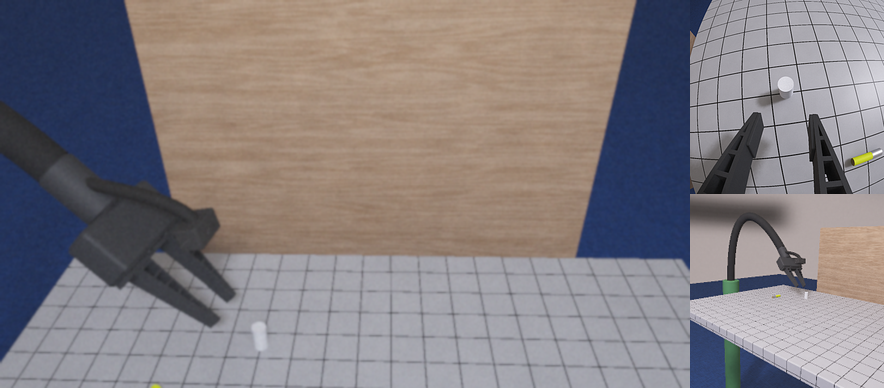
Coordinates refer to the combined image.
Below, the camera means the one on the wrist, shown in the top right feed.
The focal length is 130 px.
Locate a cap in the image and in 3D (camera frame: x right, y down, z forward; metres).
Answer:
(785,87), at (-0.001, -0.009, 0.120)

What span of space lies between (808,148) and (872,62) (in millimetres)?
159

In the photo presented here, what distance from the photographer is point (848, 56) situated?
0.528ft

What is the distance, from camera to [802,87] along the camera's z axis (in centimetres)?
15.0

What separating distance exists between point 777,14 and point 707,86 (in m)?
0.158

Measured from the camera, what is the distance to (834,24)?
0.582 feet

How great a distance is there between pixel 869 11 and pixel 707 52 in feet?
1.094

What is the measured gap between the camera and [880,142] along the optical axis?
0.129 meters

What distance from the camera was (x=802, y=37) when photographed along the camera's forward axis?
0.169 m

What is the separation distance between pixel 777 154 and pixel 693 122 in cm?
12.3

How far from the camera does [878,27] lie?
0.590 feet

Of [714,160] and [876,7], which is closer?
[714,160]

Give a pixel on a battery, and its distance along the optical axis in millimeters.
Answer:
(866, 156), 117 millimeters

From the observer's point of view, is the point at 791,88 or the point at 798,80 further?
the point at 798,80

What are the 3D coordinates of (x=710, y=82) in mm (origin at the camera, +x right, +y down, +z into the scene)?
(-108, -20, 154)

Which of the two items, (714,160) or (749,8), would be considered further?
(749,8)

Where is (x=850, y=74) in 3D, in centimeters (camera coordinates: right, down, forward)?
(8.5, -3.1, 15.3)

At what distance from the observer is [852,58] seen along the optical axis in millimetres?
160

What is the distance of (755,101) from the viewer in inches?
5.77
